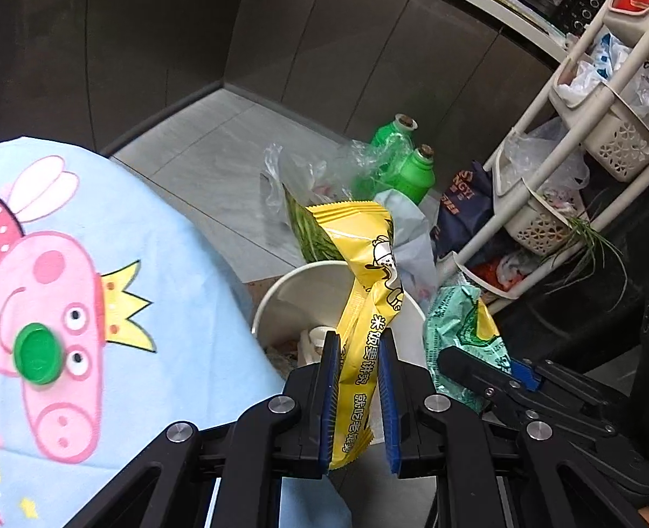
The estimated depth of the spot at pixel (362, 275) from the camera is 12.3 cm.
The spot at pixel (361, 311) is at a depth of 12.0 cm.
Of the spot at pixel (579, 249) and the spot at pixel (591, 127), the one in front from the camera's view is the spot at pixel (591, 127).
